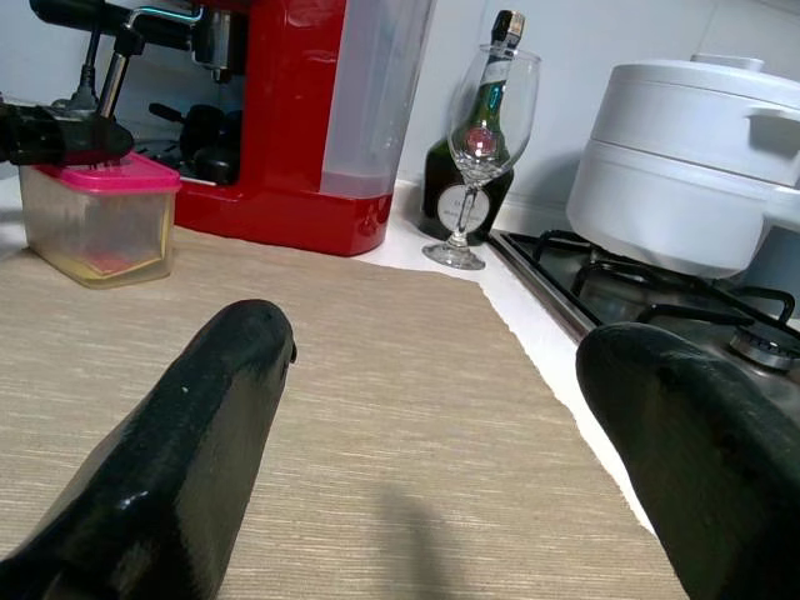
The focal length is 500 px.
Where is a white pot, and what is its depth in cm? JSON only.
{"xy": [668, 213], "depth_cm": 46.4}
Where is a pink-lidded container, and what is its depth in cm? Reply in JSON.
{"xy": [98, 219], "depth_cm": 28.0}
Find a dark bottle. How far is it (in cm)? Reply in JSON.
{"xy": [443, 188], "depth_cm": 56.5}
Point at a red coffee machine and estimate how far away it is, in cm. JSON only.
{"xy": [331, 65], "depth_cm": 39.0}
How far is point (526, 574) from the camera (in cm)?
17.0
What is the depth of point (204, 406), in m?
0.06
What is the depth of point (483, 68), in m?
0.49
